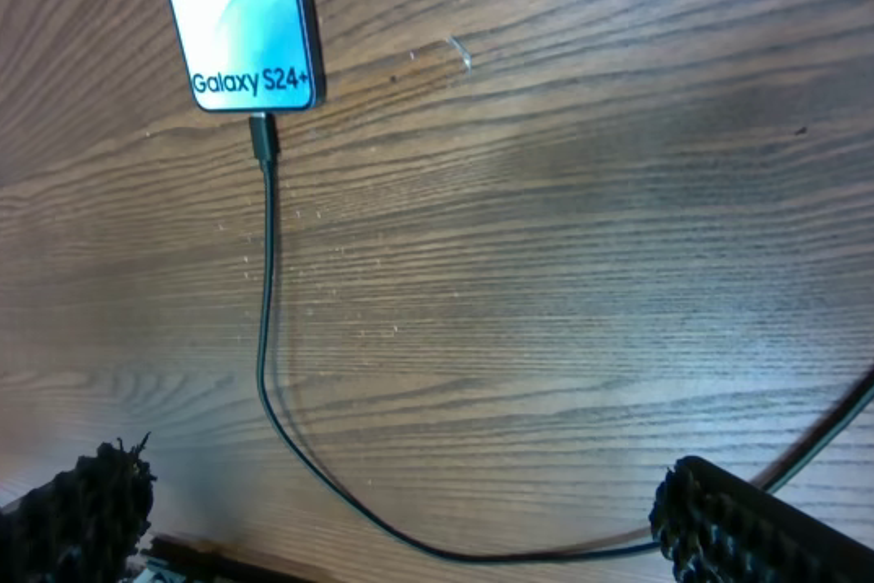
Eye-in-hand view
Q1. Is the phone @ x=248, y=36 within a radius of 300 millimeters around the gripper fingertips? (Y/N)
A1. Y

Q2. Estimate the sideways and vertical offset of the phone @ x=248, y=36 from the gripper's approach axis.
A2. left 75 millimeters and up 76 millimeters

